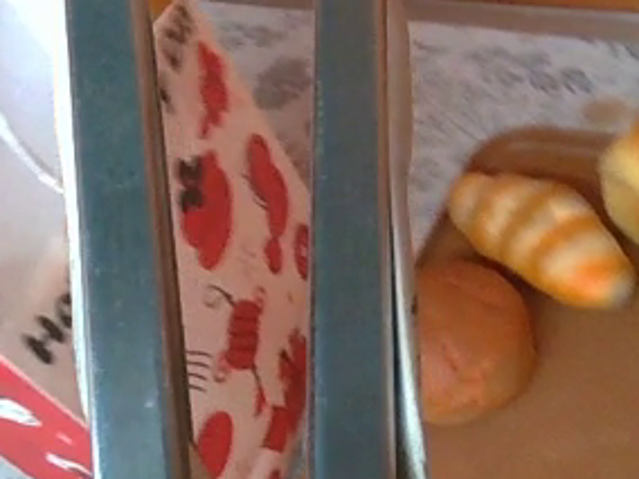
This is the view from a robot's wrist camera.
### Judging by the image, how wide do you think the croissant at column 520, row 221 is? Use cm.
5.9 centimeters.

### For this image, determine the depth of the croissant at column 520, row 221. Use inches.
20.0 inches.

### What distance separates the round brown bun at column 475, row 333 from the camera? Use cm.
47.0 centimeters.

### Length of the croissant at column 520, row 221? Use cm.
12.5 centimeters.

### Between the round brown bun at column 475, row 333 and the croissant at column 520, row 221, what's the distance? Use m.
0.082 meters.

